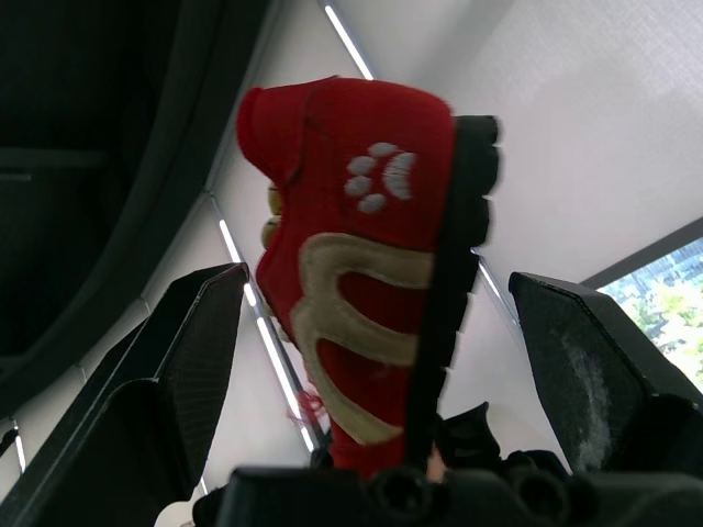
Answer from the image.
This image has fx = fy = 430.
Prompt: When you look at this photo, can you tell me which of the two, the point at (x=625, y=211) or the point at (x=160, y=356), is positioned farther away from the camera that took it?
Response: The point at (x=625, y=211)

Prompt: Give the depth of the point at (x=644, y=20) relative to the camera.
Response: 695 mm

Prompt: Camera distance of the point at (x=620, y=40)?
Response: 721 mm

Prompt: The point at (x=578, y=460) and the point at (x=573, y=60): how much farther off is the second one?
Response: 696 mm

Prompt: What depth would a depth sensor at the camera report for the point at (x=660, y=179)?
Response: 709 mm

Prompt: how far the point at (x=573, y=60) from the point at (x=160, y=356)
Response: 915 mm

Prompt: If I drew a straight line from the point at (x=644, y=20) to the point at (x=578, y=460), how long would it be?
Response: 875 mm

